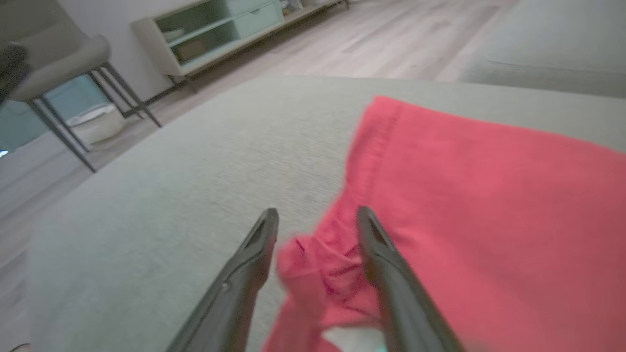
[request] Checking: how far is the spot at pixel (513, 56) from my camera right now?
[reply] ~13.8 inches.
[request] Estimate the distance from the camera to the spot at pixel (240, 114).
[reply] ~13.3 inches.
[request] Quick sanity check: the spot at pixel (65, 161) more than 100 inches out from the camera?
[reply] No.
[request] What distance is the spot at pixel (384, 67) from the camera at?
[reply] ~48.8 inches.
